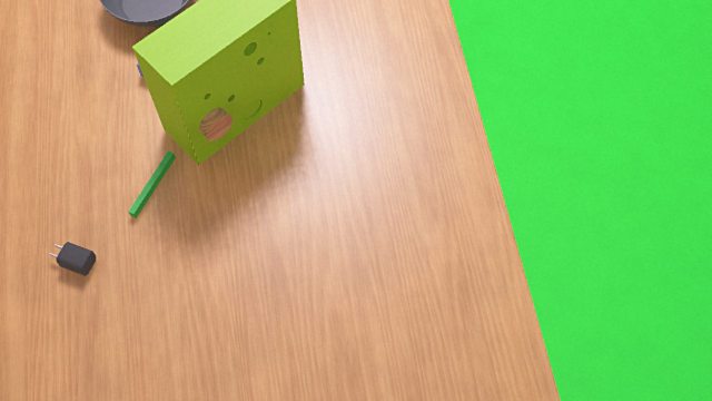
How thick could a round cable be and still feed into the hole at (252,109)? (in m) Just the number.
0.035

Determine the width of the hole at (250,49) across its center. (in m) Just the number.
0.020

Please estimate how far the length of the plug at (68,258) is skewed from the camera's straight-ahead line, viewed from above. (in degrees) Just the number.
68

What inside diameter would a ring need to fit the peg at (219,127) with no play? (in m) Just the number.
0.042

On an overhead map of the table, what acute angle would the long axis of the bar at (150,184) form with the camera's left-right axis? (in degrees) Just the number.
65

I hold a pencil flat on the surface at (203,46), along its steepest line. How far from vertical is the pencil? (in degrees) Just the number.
90

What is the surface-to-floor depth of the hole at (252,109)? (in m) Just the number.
0.004

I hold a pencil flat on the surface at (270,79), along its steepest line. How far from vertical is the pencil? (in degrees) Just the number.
0

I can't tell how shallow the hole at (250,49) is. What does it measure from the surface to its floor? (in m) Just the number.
0.008

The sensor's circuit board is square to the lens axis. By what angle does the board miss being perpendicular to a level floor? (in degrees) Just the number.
63

